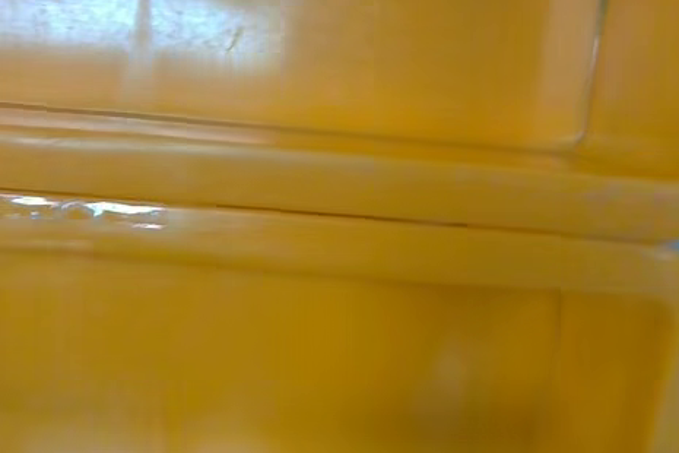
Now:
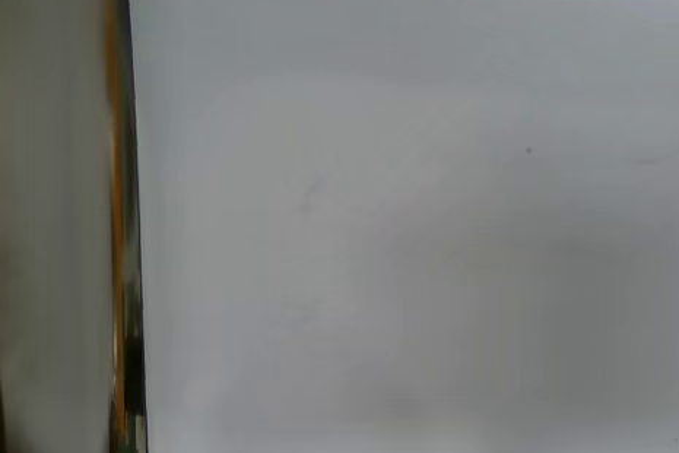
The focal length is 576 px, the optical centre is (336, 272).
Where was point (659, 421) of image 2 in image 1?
out of view
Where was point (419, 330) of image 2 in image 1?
out of view
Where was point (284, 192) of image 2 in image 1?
out of view
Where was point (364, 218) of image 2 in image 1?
out of view
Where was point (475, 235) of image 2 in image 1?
out of view
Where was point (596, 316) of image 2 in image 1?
out of view
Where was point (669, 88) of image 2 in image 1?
out of view
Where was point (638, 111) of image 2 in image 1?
out of view
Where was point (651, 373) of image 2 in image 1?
out of view
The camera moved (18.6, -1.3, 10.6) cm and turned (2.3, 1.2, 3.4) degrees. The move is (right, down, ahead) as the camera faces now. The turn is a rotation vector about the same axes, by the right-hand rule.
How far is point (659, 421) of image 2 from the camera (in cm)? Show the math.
In image 1: out of view, so can't triangulate
Depth ≈ 11.5 cm
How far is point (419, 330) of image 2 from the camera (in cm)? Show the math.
In image 1: out of view, so can't triangulate
Depth ≈ 11.0 cm
